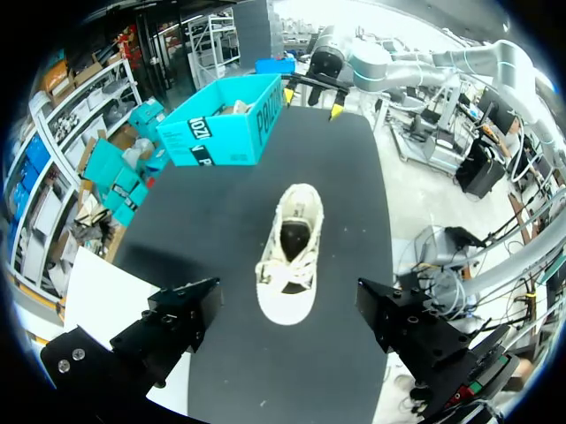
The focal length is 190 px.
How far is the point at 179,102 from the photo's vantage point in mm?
2373

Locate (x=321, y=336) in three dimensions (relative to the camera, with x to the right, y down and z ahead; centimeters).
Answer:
(5.6, 20.2, 26.5)

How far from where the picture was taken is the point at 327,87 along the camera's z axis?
0.34 m

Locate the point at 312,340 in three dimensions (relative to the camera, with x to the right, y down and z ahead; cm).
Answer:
(4.1, 20.7, 26.2)

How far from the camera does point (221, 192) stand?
43.3 cm

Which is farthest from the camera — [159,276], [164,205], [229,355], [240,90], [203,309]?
[240,90]

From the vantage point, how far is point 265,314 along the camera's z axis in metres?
0.26

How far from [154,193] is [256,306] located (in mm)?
423

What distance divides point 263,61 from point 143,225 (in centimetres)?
145.6

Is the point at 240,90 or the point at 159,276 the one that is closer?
the point at 159,276

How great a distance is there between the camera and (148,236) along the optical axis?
365mm

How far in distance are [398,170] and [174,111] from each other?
178.8 centimetres

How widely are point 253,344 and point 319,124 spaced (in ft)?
2.21

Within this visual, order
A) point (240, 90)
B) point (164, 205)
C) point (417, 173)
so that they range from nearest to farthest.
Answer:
point (164, 205), point (240, 90), point (417, 173)

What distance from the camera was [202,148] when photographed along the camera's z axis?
43.5 cm

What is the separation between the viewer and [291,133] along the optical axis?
1.860 ft

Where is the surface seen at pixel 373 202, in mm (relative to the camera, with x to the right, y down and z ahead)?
(205, -34, 415)

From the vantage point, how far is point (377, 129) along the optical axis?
123.1cm

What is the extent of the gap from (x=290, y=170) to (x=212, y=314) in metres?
0.43

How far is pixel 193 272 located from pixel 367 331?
34.6 centimetres

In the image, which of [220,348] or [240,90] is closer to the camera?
[220,348]

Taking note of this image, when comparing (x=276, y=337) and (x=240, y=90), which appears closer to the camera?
(x=276, y=337)

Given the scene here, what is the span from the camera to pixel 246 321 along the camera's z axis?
11.01 inches
